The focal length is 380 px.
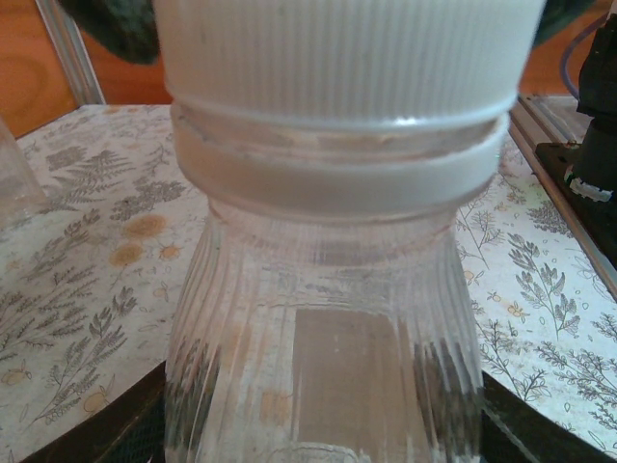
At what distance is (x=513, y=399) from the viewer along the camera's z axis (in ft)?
0.206

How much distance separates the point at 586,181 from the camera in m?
0.344

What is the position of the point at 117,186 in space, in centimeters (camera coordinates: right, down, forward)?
(-21.9, -5.0, 42.7)

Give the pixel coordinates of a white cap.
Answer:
[347, 48]

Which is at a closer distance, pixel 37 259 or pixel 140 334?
pixel 140 334

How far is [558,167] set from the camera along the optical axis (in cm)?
39.4

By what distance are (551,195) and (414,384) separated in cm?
39.4

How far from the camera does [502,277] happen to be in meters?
0.282

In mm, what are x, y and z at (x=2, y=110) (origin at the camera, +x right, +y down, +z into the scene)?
(-485, -190, 588)

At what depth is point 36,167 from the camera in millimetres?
481

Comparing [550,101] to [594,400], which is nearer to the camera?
[594,400]

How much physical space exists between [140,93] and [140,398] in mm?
773

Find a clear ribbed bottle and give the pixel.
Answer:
[328, 318]

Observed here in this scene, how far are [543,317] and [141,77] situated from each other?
0.736m

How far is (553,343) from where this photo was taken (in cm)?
23.4

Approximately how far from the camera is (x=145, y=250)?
13.03 inches

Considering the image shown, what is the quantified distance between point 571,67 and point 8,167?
0.753 m

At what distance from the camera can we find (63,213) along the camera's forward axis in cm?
38.7

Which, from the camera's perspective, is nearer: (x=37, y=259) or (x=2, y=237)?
(x=37, y=259)
